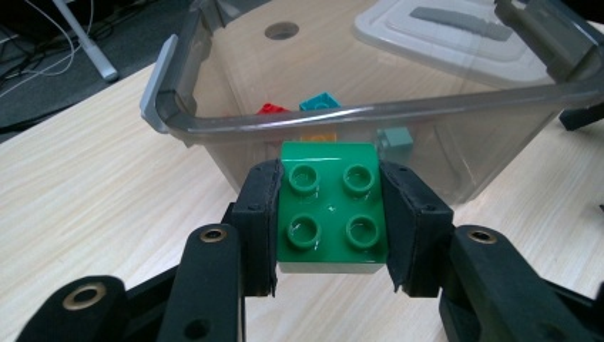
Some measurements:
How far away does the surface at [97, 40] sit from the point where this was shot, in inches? I'd say 69.9 inches.
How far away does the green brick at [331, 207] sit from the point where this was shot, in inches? I'd say 3.9 inches.
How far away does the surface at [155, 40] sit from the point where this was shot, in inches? I'd say 67.5 inches.
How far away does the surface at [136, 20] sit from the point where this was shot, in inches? I'd say 74.3 inches.
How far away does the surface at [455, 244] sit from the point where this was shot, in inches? I'd say 2.7 inches.
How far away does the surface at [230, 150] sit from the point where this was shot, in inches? I'd say 6.9 inches.
